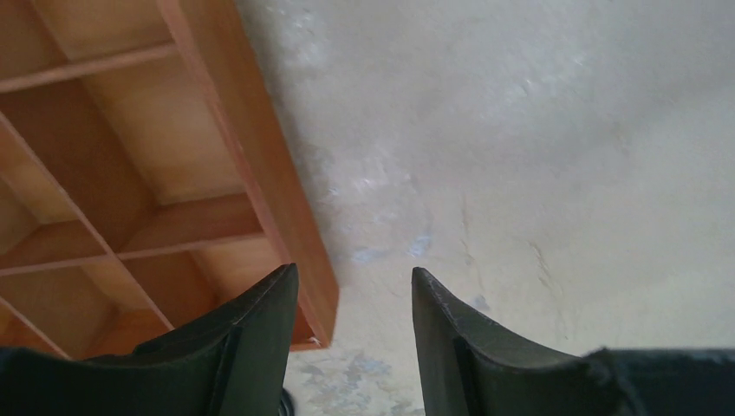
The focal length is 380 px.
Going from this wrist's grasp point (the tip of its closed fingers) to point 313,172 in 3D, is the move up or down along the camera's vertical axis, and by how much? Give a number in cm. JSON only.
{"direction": "up", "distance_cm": 4.5}

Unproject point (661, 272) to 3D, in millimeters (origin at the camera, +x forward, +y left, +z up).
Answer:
(241, -188, -41)

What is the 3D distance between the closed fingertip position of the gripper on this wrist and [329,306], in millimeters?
92

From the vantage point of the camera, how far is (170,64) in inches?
6.88

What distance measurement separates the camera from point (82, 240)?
205 millimetres

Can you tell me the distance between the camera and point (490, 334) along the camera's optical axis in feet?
0.260

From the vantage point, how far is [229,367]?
0.074 metres

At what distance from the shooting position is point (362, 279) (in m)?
0.255

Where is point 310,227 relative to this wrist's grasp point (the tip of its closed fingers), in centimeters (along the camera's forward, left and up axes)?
(7.0, 2.8, 1.4)

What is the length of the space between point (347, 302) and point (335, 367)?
0.084 metres

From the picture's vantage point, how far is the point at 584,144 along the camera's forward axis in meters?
0.192

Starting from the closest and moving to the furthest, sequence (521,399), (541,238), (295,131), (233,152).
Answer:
(521,399) → (233,152) → (295,131) → (541,238)

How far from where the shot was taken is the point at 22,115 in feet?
0.493

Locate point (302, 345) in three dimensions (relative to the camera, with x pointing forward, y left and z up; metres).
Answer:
(0.222, 0.042, -0.081)

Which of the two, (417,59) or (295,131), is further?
(295,131)

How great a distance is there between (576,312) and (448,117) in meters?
0.180

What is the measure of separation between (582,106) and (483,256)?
104 millimetres

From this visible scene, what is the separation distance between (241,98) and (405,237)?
125 millimetres

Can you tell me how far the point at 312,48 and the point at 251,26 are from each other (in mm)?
28

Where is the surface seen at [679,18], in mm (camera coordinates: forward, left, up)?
(157, -131, 81)

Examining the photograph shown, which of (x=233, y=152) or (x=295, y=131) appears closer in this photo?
(x=233, y=152)

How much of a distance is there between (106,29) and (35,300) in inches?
6.59

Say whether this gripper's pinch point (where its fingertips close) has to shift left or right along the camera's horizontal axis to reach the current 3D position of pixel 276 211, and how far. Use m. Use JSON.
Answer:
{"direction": "left", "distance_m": 0.037}

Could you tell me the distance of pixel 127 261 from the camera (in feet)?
0.629

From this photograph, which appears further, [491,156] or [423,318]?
[491,156]

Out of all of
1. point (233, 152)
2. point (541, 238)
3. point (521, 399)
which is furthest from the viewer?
point (541, 238)

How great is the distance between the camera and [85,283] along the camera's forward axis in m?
0.255
